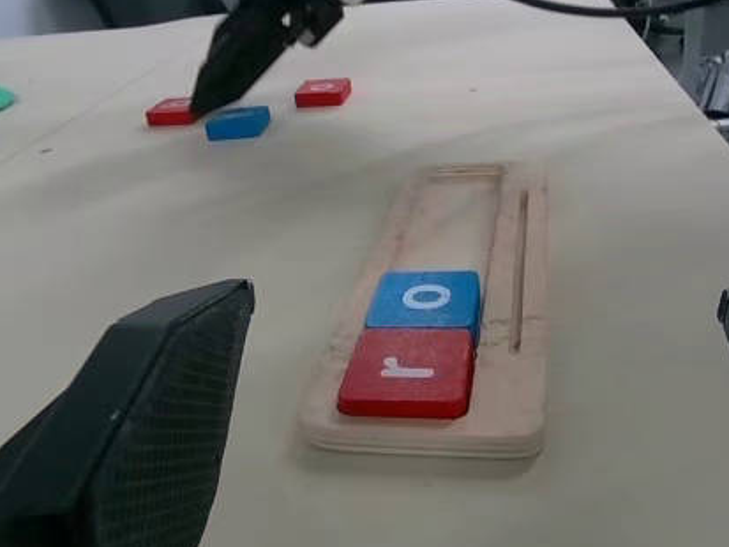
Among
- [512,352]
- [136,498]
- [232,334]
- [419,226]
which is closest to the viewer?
[136,498]

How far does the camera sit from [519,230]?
0.238m

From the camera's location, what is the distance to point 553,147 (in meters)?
0.324

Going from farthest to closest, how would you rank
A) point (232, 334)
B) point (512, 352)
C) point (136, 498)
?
point (512, 352)
point (232, 334)
point (136, 498)

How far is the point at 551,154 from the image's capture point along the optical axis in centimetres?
31.9

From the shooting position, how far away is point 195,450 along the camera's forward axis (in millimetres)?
79

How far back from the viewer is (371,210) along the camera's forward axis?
0.977 ft

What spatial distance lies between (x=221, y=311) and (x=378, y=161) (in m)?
0.254

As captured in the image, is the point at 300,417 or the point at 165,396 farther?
the point at 300,417

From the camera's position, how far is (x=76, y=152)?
433 millimetres

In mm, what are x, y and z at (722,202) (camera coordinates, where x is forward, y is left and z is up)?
(259, -141, 28)

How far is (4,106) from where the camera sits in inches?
20.86

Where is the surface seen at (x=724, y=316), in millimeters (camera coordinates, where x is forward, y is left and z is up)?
(107, -58, -7)

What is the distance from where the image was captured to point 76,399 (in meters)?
0.069

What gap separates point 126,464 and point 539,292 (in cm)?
15.2

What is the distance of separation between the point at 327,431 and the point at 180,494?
0.301 ft

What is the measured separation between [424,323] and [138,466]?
125mm

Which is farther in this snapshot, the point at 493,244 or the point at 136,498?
the point at 493,244

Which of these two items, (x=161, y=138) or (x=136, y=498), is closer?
(x=136, y=498)

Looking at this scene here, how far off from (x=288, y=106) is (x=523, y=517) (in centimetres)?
33.9

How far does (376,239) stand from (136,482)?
0.215m

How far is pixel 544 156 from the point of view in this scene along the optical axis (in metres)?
0.318

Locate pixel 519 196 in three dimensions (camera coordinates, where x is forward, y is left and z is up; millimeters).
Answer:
(263, -60, 30)
